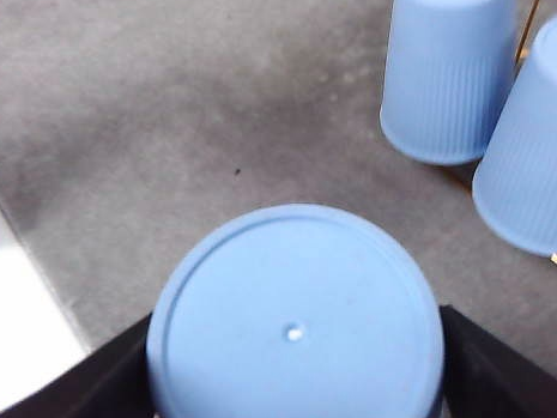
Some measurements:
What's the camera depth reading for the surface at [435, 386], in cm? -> 9.5 cm
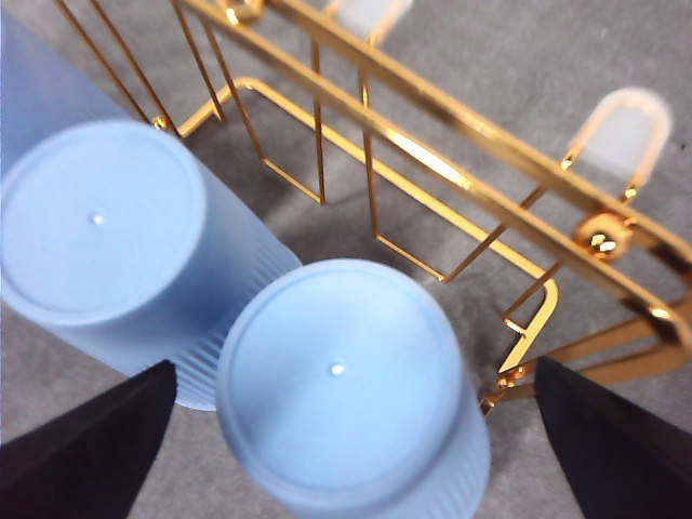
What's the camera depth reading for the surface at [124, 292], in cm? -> 11.5 cm
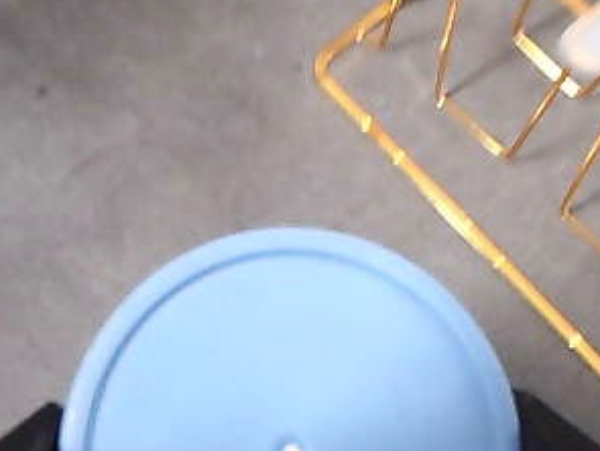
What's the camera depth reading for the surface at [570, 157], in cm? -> 42.7 cm
